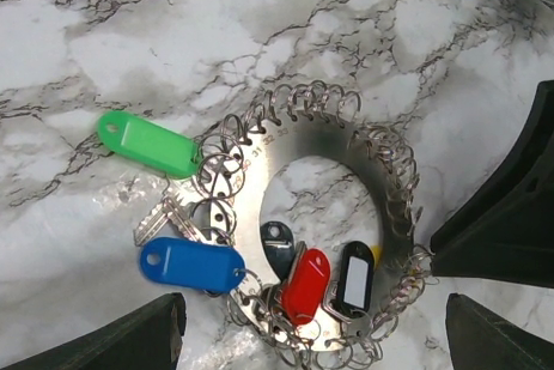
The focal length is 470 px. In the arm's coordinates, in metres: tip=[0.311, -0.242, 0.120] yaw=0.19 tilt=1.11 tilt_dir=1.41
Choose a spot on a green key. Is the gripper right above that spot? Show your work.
Green key: at (129, 135)
Spot straight below the gripper: (201, 305)
Offset right in the picture ≈ -0.040 m
Offset up in the picture ≈ 0.077 m
Picture right, in the arm's axes = (cos(yaw), sin(yaw)) = (cos(0.19), sin(0.19)) = (0.982, 0.189)
Picture up, in the arm's axes = (-sin(yaw), cos(yaw)) = (-0.189, 0.982)
Move = offset right × picture right + offset up × picture up = -0.040 × (0.982, 0.189) + 0.077 × (-0.189, 0.982) = (-0.054, 0.068) m
New position = tip + move = (0.311, -0.242) + (-0.054, 0.068) = (0.257, -0.174) m
Length of the move = √((-0.054)² + 0.068²) = 0.087 m
Lined up (within 0.02 m)? 0.087 ≥ 0.02, so no
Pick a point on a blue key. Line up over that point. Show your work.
Blue key: at (169, 261)
Spot straight below the gripper: (201, 305)
Offset right in the picture ≈ -0.020 m
Offset up in the picture ≈ 0.020 m
Picture right, in the arm's axes = (cos(yaw), sin(yaw)) = (cos(0.19), sin(0.19)) = (0.982, 0.189)
Picture up, in the arm's axes = (-sin(yaw), cos(yaw)) = (-0.189, 0.982)
Move = offset right × picture right + offset up × picture up = -0.020 × (0.982, 0.189) + 0.020 × (-0.189, 0.982) = (-0.023, 0.016) m
New position = tip + move = (0.311, -0.242) + (-0.023, 0.016) = (0.288, -0.226) m
Length of the move = √((-0.023)² + 0.016²) = 0.028 m
Lined up before the move (within 0.02 m)? 0.028 ≥ 0.02, so no
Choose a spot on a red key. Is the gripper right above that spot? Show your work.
Red key: at (302, 293)
Spot straight below the gripper: (201, 305)
Offset right in the picture ≈ 0.049 m
Offset up in the picture ≈ 0.006 m
Picture right, in the arm's axes = (cos(yaw), sin(yaw)) = (cos(0.19), sin(0.19)) = (0.982, 0.189)
Picture up, in the arm's axes = (-sin(yaw), cos(yaw)) = (-0.189, 0.982)
Move = offset right × picture right + offset up × picture up = 0.049 × (0.982, 0.189) + 0.006 × (-0.189, 0.982) = (0.047, 0.015) m
New position = tip + move = (0.311, -0.242) + (0.047, 0.015) = (0.358, -0.227) m
Length of the move = √(0.047² + 0.015²) = 0.049 m
Lined up (within 0.02 m)? 0.049 ≥ 0.02, so no
